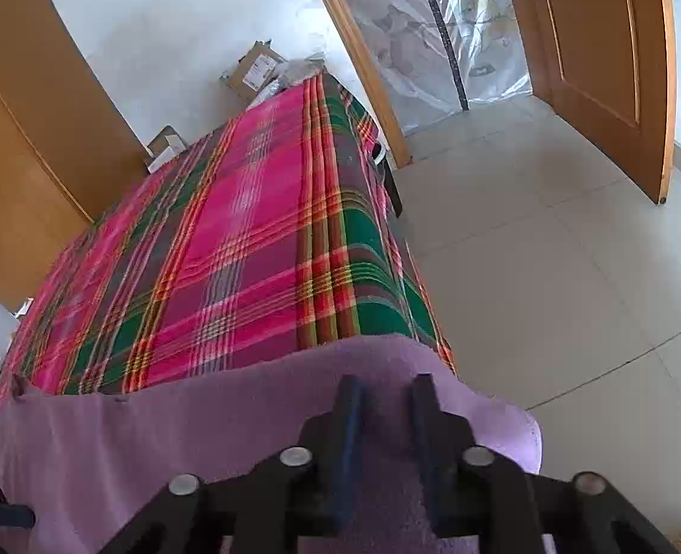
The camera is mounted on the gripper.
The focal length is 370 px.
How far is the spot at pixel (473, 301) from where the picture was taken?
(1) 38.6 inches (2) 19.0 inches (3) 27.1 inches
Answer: (1)
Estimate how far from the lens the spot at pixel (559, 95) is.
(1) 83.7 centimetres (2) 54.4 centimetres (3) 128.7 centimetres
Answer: (3)
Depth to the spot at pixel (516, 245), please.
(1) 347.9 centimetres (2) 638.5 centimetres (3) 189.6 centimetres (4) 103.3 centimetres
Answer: (4)
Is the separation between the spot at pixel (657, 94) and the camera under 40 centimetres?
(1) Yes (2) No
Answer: (2)
